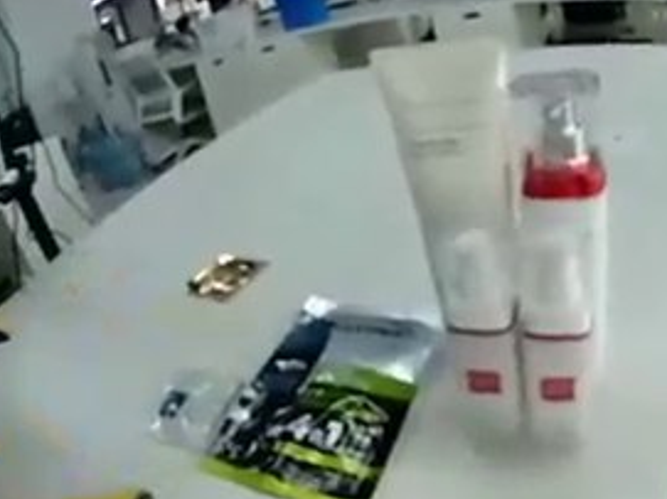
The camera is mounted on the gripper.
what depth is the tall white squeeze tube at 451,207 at Roughly 231 millimetres.
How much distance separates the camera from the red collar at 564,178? 199 millimetres or so.
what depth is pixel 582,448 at 220 millimetres or so.
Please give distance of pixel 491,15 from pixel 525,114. ~2288 millimetres
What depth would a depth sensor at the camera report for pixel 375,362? It's roughly 315 millimetres from the lens.
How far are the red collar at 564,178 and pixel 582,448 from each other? approx 134 millimetres
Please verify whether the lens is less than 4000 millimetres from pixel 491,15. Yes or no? Yes.
